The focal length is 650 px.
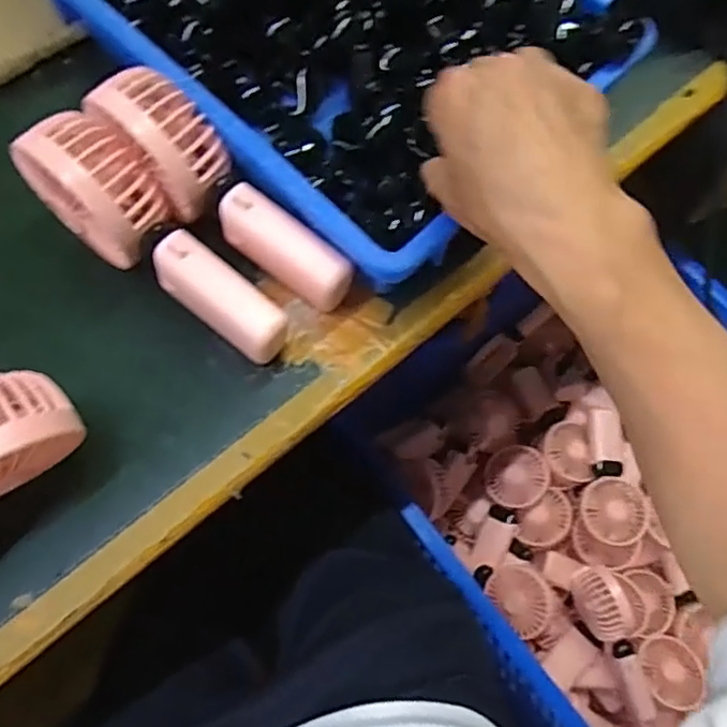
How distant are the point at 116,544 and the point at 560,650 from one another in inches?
25.10

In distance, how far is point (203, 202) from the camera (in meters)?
0.387

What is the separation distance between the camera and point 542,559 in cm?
89.8

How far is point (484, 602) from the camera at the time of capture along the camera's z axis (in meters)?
0.637

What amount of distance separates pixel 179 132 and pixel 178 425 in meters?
0.172

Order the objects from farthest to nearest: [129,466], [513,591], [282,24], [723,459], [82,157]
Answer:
[513,591]
[282,24]
[129,466]
[82,157]
[723,459]

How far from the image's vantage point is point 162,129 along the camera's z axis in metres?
0.356

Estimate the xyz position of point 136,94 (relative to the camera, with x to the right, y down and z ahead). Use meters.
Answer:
(-0.125, -0.148, 0.359)

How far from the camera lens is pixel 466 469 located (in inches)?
36.60

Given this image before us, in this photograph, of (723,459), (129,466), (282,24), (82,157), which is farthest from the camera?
(282,24)

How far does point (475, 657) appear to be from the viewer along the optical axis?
1.763 ft

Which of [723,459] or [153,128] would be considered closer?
[723,459]

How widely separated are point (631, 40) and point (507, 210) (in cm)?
20.3

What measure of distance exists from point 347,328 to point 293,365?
0.040m

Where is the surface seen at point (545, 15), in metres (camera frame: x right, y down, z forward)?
(0.113, -0.216, 0.403)

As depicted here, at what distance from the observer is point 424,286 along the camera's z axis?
40.9 cm

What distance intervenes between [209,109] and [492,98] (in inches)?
6.65

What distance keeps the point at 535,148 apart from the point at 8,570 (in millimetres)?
352

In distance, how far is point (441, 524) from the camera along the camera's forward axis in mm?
928

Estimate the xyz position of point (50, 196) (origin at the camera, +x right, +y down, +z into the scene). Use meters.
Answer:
(-0.176, -0.094, 0.367)

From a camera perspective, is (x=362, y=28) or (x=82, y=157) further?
(x=362, y=28)

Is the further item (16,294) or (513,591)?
(513,591)

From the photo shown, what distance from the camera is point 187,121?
37.0cm
